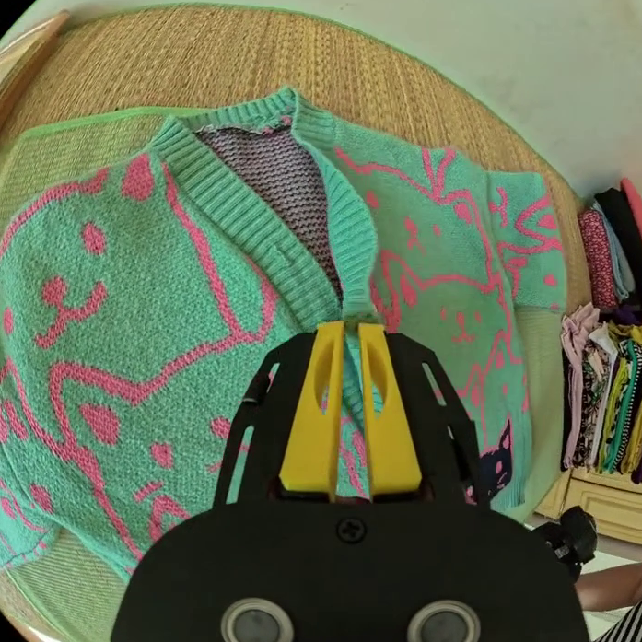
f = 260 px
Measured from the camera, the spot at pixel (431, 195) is 29 cm away.
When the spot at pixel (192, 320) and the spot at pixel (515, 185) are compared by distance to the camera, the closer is the spot at pixel (192, 320).
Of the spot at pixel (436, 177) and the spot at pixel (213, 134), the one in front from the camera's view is the spot at pixel (213, 134).
